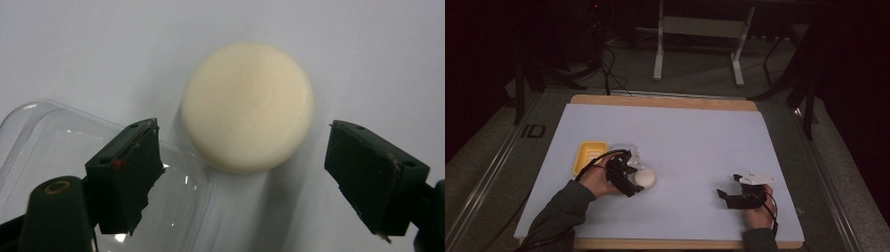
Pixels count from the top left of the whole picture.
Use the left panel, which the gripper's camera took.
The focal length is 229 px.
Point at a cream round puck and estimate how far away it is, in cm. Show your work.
Location: (248, 106)
Endpoints: (190, 135), (307, 77)
Size in pixels = √((307 − 190)² + (135 − 77)²) = 131 px
True size ≈ 6.1 cm
Distance from the camera = focal length × true size / size in pixels = 229 × 6.1 / 131 = 10.7 cm
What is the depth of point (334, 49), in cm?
14.5
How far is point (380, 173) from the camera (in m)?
0.068
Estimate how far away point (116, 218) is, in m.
0.067
